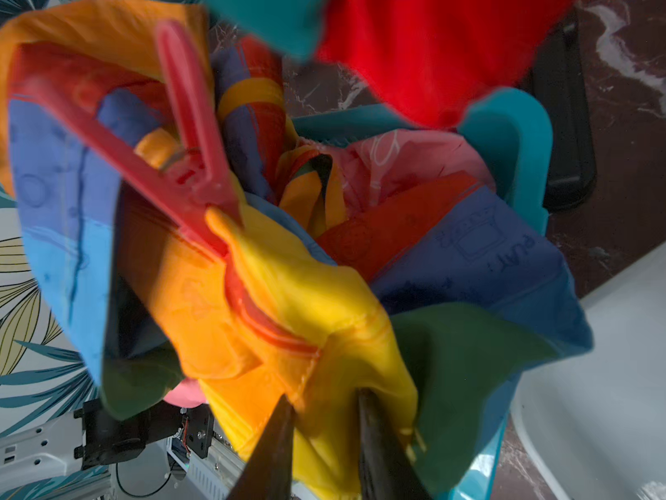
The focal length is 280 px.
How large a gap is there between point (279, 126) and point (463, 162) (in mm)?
124

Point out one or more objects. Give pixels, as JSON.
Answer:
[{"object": "red clothespin", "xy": [190, 143]}]

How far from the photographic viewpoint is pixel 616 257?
0.20 meters

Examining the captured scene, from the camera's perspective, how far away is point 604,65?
21.7 centimetres

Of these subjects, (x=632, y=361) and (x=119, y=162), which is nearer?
(x=119, y=162)

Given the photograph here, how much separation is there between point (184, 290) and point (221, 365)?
0.103 feet

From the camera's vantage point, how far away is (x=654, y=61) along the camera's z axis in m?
0.20

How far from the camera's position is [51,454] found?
1.127 feet

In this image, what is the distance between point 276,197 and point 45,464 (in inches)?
17.93

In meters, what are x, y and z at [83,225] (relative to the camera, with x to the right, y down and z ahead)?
(-0.098, -0.009, 0.106)

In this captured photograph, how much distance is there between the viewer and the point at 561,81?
198 mm

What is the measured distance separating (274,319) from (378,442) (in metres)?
0.04

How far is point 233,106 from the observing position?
0.17 meters

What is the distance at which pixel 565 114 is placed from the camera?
0.20 metres

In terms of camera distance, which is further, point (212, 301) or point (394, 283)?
point (394, 283)

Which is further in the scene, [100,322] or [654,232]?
[654,232]

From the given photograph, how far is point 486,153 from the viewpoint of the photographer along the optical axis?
190 millimetres

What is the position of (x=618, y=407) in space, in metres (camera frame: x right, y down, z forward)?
(0.187, 0.096, 0.192)
